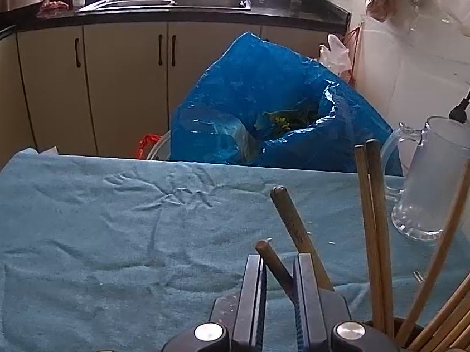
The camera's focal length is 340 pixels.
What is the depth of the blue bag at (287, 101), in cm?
71.5
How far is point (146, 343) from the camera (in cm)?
26.6
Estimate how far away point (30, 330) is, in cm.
23.9
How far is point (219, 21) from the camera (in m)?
1.224
